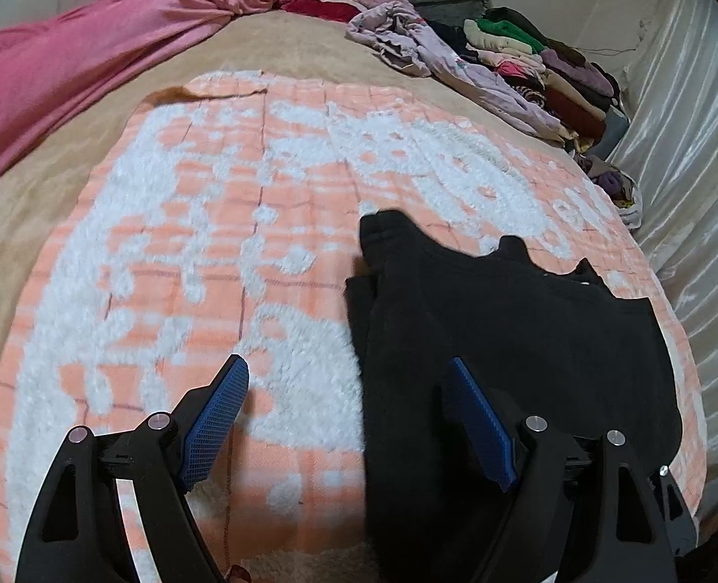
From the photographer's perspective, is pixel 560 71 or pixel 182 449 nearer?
pixel 182 449

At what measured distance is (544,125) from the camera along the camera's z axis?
2.035 ft

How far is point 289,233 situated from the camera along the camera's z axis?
0.194 metres

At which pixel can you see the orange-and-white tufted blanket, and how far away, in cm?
(196, 243), 16.8 cm

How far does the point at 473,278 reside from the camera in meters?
0.179

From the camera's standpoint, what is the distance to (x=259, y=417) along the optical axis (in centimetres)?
12.6

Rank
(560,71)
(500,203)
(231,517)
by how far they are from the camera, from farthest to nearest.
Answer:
(560,71)
(500,203)
(231,517)

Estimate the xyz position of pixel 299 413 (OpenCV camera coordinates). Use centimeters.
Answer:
(-2.7, 5.6, 13.2)

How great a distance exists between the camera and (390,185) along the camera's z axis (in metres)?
0.262

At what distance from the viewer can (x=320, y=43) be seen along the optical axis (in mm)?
572

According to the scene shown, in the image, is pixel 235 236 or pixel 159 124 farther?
pixel 159 124

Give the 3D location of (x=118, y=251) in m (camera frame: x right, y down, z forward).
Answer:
(-0.146, -0.023, 0.146)

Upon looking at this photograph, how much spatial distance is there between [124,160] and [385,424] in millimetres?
276

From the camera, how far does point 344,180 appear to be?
0.807ft

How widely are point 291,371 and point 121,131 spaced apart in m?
0.297

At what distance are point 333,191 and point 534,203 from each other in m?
0.285

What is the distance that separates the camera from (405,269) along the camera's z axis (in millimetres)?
149

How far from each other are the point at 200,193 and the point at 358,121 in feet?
0.722
